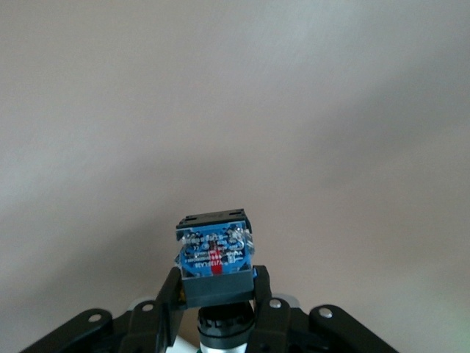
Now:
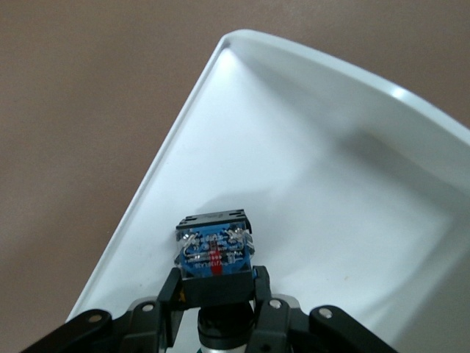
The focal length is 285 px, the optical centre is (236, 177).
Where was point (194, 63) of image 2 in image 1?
[130, 270]
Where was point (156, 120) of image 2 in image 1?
[103, 297]
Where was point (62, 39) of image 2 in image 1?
[51, 247]
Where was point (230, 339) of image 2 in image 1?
moved
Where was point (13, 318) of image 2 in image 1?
out of view
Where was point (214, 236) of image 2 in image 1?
moved
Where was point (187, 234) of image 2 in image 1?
moved
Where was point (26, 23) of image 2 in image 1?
[29, 236]
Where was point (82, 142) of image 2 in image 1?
[55, 301]
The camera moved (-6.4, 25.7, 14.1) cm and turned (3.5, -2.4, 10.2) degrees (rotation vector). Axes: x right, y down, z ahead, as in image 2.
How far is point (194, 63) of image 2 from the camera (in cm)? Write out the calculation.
Match in image 1: (130, 270)
Lens distortion: small
Without the rotation = (130, 270) rotated by (-3.5, 2.4, -10.2) degrees = (161, 305)
Disparity in y = 305 - 63 = 242 px
Pixels from centre = 305 - 177 = 128 px
Depth = (focal length × move down - pixels from centre × move ahead) / disparity = (285 × 25.7 - 128 × 14.1) / 242 = (7324.5 - 1804.8) / 242 = 5519.7 / 242 = 22.8 cm
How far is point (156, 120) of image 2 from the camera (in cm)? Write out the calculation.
Match in image 1: (103, 297)
Lens distortion: small
Without the rotation = (103, 297) rotated by (-3.5, 2.4, -10.2) degrees = (138, 337)
Disparity in y = 337 - 120 = 217 px
Pixels from centre = 337 - 177 = 160 px
Depth = (focal length × move down - pixels from centre × move ahead) / disparity = (285 × 25.7 - 160 × 14.1) / 217 = (7324.5 - 2256) / 217 = 5068.5 / 217 = 23.4 cm
